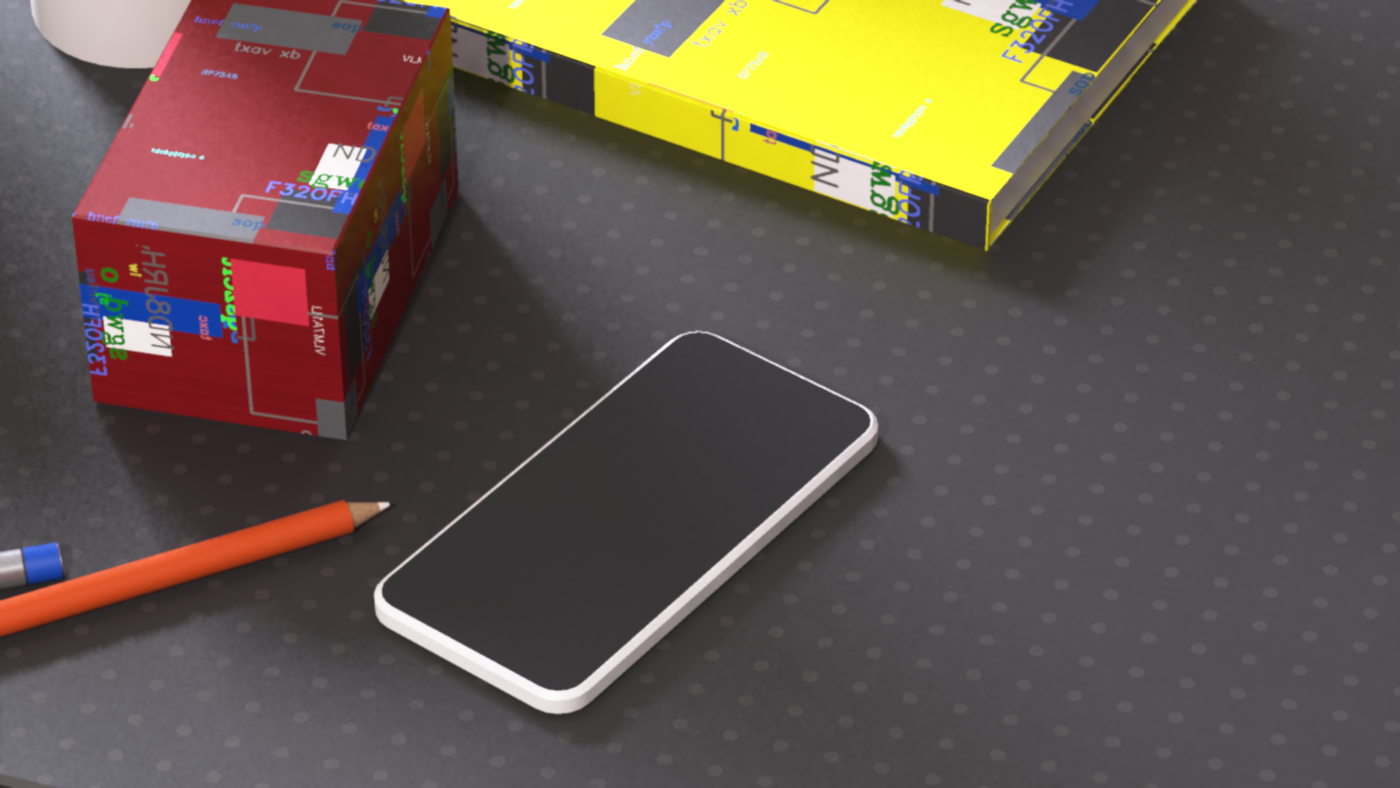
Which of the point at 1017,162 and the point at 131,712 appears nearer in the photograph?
the point at 131,712

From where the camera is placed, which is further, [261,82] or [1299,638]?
[261,82]

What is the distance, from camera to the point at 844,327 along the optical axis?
4.412 feet

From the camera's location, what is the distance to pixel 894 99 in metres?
1.400

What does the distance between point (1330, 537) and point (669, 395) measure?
19.6 centimetres

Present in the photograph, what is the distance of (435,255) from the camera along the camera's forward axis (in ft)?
4.501

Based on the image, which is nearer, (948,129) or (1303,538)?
(1303,538)

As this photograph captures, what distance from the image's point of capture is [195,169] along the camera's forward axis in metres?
1.289

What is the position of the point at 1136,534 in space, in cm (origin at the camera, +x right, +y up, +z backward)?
(12.4, -4.0, -127.4)

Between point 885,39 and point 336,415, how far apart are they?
0.783 ft

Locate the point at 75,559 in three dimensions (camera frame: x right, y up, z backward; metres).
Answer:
(-0.177, -0.047, -1.267)

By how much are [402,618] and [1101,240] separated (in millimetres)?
272

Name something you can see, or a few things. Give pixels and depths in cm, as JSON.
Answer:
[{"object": "phone", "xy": [625, 521], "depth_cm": 126.6}]

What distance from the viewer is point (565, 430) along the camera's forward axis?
1.297 m

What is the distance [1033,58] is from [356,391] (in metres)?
0.256

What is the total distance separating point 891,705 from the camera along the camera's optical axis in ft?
4.005

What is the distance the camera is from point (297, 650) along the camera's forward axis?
123.8 centimetres

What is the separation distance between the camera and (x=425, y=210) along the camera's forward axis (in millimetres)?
1358
